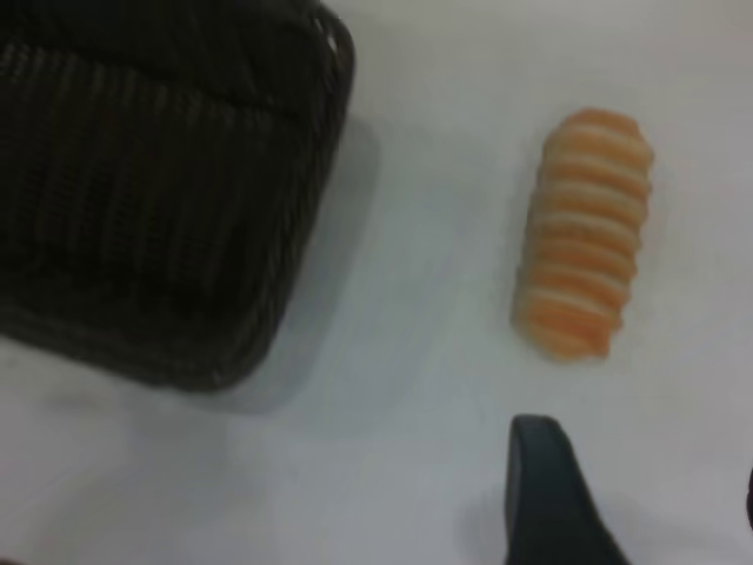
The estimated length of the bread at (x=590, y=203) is 150 millimetres.
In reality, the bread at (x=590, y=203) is 61 millimetres wide.
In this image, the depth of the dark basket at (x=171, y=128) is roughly 470 millimetres.
